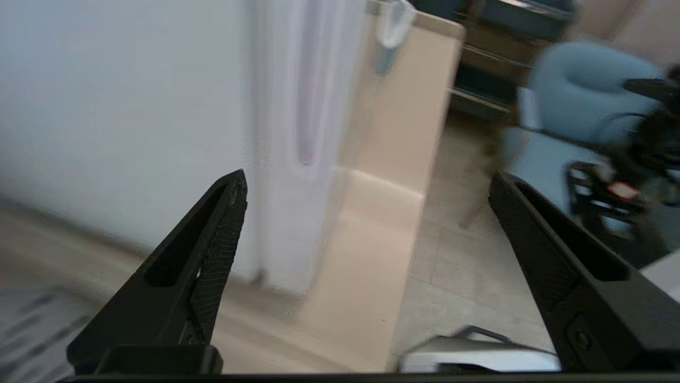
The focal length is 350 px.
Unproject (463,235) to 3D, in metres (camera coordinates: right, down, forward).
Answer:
(0.574, 0.188, 1.611)

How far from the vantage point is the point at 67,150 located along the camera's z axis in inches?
9.62

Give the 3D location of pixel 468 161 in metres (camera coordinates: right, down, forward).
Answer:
(0.707, -0.179, 1.904)

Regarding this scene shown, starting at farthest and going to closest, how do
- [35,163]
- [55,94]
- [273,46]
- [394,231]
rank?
[394,231]
[35,163]
[55,94]
[273,46]

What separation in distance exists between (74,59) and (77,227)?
0.678ft

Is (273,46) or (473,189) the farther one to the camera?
(473,189)

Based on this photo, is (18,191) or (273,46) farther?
(18,191)

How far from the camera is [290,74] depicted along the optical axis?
156 mm

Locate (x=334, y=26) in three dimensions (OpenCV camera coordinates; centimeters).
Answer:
(-0.2, -7.2, 14.8)

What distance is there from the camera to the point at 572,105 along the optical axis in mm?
1323

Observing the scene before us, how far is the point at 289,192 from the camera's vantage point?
221 mm

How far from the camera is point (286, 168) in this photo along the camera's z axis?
0.667 feet

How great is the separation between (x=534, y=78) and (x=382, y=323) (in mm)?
1353

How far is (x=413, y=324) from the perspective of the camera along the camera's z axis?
129.2cm

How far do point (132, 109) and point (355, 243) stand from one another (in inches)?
10.48

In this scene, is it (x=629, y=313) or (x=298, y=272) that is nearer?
(x=629, y=313)

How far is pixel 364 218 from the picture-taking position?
16.96 inches

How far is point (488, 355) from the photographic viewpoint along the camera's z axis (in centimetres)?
100.7

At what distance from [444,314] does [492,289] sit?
0.886ft

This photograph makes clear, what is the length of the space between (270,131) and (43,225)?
293 mm

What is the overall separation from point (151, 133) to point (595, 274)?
8.81 inches

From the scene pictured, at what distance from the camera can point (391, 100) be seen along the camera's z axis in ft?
2.044

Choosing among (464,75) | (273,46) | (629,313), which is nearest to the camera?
(629,313)
